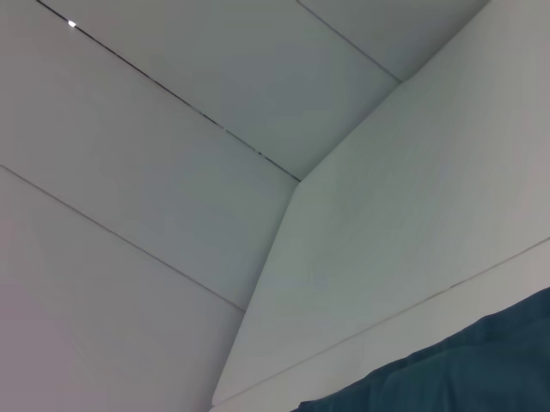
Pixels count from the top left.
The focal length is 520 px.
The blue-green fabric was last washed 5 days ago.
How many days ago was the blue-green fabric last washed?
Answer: 5 days ago
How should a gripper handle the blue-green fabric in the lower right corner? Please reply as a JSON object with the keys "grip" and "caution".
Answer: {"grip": "Pinch a loose fold gently", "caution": "Avoid pulling hard, as the fabric may be attached to something or worn by someone"}
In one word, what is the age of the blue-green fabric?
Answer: Unknown
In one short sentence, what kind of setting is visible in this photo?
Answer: The view shows plain, pale panelled surfaces meeting at angles.
camera to the spot at (x=464, y=370) distance pls
(Unit: inches) Digits only.
Answer: 16.1
Along the viewing direction, how far away is the spot at pixel (x=189, y=59) in inches? Digits only.
Answer: 44.2
